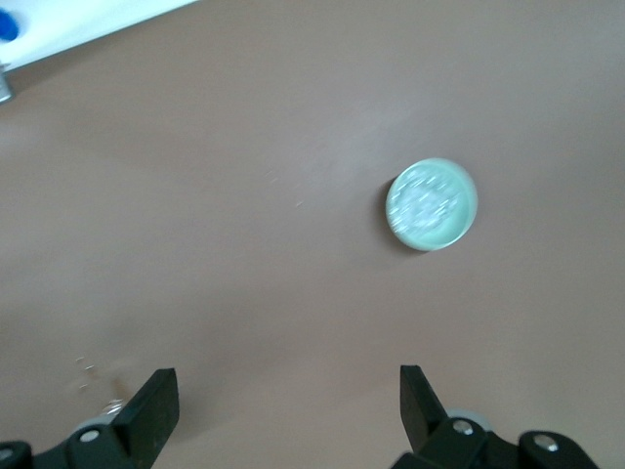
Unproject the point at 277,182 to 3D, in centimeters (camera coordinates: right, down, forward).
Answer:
(-5.9, -8.5, 60.1)

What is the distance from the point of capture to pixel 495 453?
0.10 meters

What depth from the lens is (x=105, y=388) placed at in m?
0.60

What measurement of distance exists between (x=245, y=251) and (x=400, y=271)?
25.5cm

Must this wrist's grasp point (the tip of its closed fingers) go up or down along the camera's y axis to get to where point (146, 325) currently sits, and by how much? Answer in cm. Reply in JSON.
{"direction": "down", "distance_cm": 8.3}

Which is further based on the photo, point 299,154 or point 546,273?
point 546,273

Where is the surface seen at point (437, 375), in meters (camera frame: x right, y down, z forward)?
(0.207, 0.237, 0.638)

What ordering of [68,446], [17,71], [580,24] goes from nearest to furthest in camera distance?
[68,446], [17,71], [580,24]

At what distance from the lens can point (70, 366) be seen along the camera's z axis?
59.2cm

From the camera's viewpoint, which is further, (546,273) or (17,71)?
(546,273)

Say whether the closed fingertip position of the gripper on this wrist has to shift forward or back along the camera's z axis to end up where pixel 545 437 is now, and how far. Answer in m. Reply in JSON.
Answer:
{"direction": "back", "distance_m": 0.067}

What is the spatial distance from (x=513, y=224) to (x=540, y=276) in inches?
4.05

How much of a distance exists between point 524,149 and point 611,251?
0.782 ft

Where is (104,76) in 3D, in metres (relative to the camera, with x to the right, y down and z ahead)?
(-0.321, -0.244, 0.572)

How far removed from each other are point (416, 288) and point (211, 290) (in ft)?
1.10

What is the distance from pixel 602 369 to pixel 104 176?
35.42 inches

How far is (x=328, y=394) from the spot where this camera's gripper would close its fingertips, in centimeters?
50.5

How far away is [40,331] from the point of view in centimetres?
58.6

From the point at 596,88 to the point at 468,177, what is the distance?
0.887ft

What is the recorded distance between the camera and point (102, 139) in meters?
0.58

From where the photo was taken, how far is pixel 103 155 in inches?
22.77

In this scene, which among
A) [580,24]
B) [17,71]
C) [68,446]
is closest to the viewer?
[68,446]

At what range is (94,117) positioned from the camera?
0.57 metres

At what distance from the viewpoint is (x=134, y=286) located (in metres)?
0.59

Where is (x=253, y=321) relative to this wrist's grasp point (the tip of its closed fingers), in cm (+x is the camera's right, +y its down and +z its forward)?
(-8.8, 7.9, 44.6)

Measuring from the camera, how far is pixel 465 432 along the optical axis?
10.1 centimetres

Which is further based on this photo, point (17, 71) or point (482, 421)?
point (482, 421)
